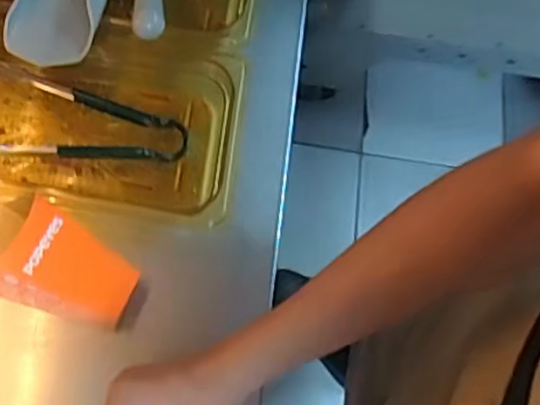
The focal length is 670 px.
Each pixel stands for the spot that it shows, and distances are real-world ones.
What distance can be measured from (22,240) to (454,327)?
343 millimetres

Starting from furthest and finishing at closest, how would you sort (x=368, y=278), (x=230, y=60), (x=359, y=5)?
1. (x=359, y=5)
2. (x=230, y=60)
3. (x=368, y=278)

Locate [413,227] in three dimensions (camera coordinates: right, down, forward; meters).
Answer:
(0.085, 0.014, 0.472)

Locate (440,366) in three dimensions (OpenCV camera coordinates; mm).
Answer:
(117, 119, 563)

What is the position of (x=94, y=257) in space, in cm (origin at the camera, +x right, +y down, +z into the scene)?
(-15.2, 4.8, 56.9)

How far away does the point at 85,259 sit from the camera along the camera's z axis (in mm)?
566

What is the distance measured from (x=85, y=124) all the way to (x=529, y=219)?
373 mm

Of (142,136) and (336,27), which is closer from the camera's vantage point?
(142,136)

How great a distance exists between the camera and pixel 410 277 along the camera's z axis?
476 millimetres

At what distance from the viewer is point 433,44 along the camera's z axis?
1.271 metres

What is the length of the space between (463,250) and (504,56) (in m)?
0.934

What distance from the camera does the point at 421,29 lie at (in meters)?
1.241

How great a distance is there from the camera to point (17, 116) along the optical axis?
613 mm

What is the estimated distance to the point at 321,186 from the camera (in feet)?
5.383

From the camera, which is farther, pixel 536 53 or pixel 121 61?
pixel 536 53

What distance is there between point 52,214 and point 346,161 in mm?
1095

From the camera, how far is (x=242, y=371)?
0.487 m

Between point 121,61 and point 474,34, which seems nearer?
point 121,61

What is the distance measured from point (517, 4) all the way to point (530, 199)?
34.52 inches

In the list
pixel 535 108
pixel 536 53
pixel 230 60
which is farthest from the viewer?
pixel 535 108

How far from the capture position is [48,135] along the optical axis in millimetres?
623

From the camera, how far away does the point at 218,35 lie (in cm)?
63.1

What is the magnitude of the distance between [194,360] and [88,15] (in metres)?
0.307
